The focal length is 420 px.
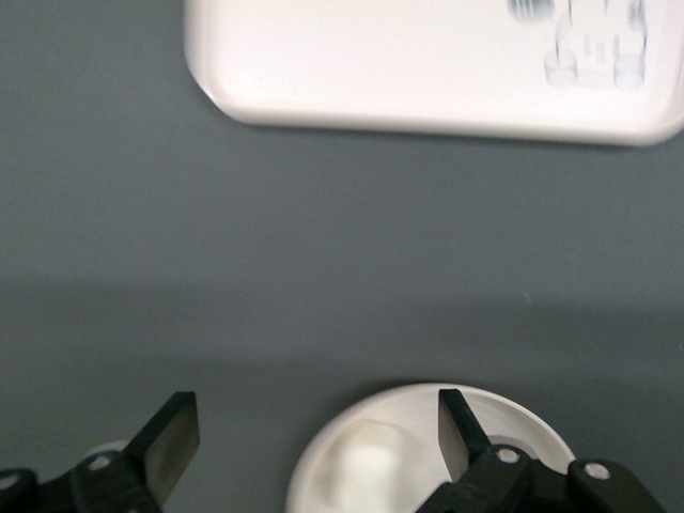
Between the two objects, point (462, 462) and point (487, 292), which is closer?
point (462, 462)

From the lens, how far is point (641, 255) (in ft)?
0.872

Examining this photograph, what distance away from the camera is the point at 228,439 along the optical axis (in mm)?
300

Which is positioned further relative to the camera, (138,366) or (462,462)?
(138,366)

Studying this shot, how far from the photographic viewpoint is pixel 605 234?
0.265 m

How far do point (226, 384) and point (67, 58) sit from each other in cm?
24.0

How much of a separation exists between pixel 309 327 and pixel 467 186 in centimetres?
14.0

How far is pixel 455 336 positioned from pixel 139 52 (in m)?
0.277

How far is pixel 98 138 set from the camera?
27.3cm

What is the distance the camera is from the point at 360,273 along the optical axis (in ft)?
0.910

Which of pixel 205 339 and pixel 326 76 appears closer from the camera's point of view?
pixel 326 76

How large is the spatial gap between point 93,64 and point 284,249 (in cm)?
17.2

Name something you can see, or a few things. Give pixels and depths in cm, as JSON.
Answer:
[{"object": "plate", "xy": [524, 432], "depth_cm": 27.7}, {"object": "tray", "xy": [428, 65], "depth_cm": 25.4}, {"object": "bun", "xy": [370, 464], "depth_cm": 29.0}]

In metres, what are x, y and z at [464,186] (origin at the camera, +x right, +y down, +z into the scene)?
(0.076, -0.048, 0.266)

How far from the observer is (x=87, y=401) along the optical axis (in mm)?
302

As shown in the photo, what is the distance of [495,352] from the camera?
0.280 metres

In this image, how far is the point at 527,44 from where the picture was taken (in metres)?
0.250

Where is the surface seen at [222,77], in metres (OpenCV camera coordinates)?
(-0.077, -0.116, 0.259)
